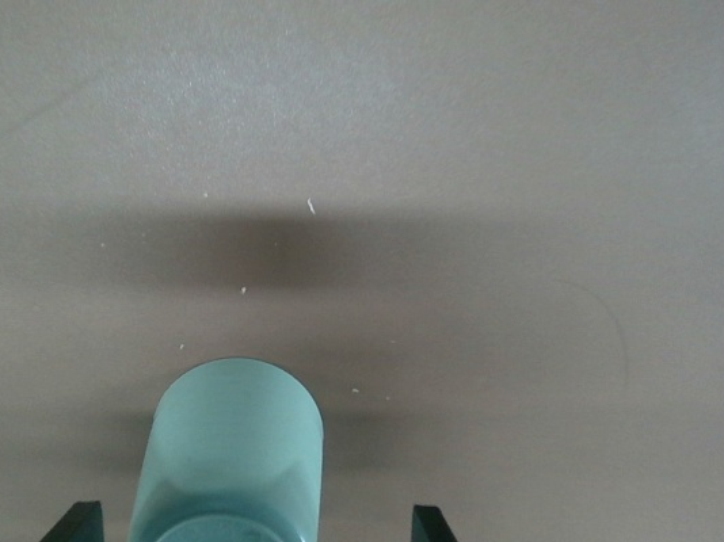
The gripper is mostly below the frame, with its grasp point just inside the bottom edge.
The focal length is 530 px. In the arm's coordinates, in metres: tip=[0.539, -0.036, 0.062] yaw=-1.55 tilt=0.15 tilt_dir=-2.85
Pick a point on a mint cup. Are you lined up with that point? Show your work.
Mint cup: pixel (227, 503)
Spot straight below the gripper: (263, 518)
Gap right in the picture: about -0.010 m
Gap up in the picture: about 0.015 m
Picture right, in the arm's axes = (cos(yaw), sin(yaw)) = (cos(-1.55), sin(-1.55)) = (0.021, -1.000)
Picture up, in the arm's axes = (-sin(yaw), cos(yaw)) = (1.000, 0.021)
Move = gap right * picture right + gap up * picture up = -0.010 * (0.021, -1.000) + 0.015 * (1.000, 0.021) = (0.015, 0.010) m
Target = tip + move = (0.539, -0.036) + (0.015, 0.010) = (0.554, -0.026) m
Length of the move = sqrt(0.015^2 + 0.010^2) = 0.018 m
Lined up (within 0.02 m)? 0.018 < 0.02, so yes
